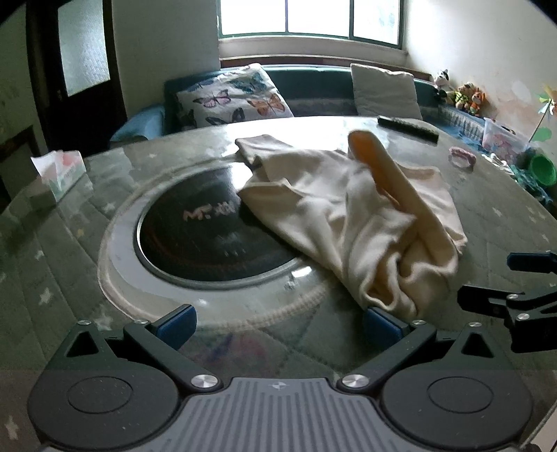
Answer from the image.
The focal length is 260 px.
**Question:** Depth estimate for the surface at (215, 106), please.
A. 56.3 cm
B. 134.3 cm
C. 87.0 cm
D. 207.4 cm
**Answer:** B

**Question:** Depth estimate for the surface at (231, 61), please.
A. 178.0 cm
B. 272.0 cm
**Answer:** A

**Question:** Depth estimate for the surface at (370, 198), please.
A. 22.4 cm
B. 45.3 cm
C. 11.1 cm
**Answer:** A

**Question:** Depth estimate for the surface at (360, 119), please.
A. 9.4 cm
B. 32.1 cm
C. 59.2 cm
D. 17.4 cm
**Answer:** C

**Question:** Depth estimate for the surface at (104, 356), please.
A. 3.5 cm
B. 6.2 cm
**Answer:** B

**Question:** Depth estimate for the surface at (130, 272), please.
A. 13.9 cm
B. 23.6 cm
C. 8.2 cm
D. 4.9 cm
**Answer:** B

